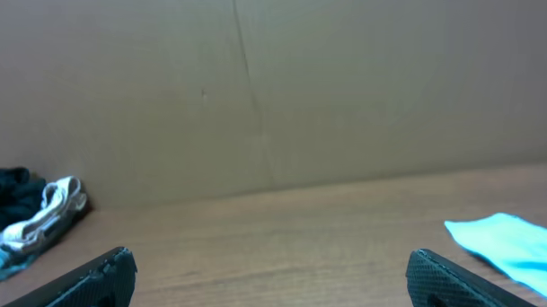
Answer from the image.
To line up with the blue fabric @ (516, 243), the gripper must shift right.
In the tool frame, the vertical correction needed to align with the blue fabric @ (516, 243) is 7.0 inches down.
